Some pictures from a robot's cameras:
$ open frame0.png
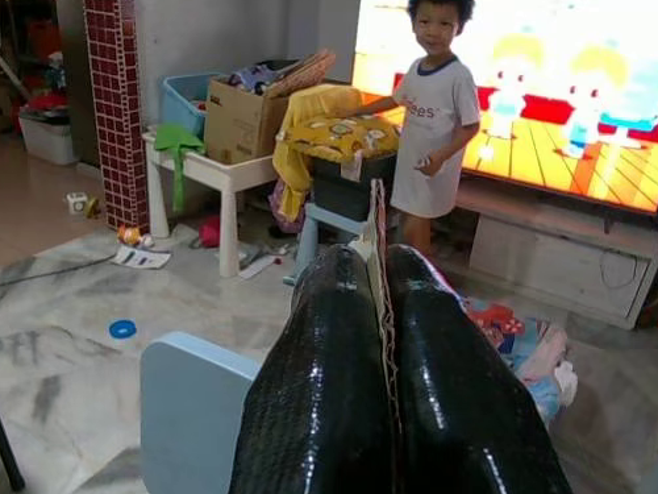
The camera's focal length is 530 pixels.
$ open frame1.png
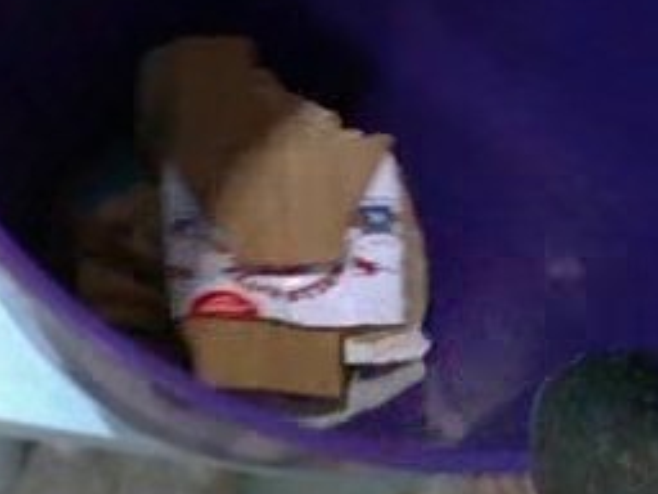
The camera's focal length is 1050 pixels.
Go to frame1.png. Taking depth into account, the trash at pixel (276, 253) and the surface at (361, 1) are 11.8 centimetres apart.
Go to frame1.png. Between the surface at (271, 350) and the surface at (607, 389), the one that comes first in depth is the surface at (607, 389).
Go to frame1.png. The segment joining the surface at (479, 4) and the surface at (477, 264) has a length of 10.9 centimetres.
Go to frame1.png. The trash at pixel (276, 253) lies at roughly 48.8 centimetres from the camera.
